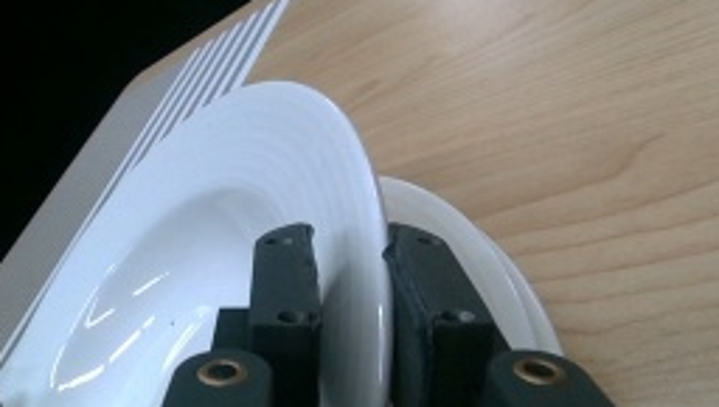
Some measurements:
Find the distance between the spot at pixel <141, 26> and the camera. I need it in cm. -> 133.9 cm
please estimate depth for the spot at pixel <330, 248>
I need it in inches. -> 4.6 in
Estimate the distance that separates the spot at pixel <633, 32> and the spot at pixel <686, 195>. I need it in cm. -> 8.3 cm
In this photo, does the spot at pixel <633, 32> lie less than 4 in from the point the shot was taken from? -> No
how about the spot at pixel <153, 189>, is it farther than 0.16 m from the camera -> Yes
